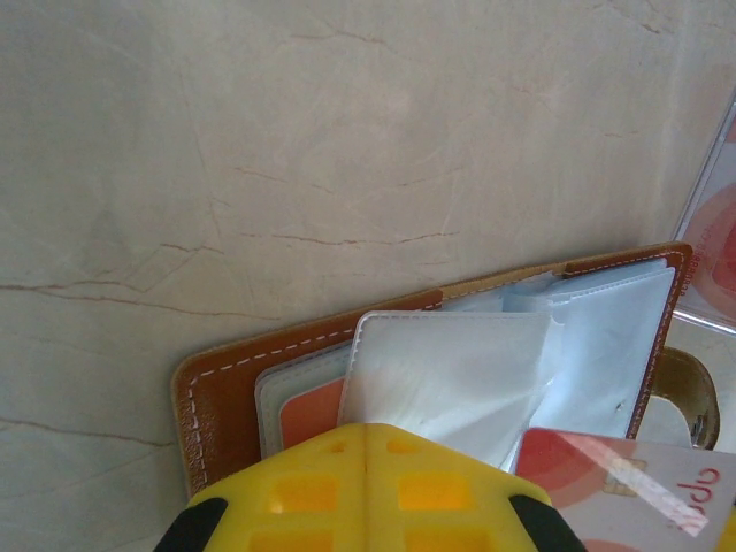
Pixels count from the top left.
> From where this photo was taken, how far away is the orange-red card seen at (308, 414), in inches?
The orange-red card seen at (308, 414) sits about 3.3 in away.
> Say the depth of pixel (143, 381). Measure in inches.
About 2.8 in.
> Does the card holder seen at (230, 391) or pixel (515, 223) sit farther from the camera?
Pixel (515, 223), it's more distant.
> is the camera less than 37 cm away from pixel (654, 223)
Yes
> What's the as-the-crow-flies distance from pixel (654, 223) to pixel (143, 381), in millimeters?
Straight line: 163 mm.
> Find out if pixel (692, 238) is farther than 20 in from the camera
No
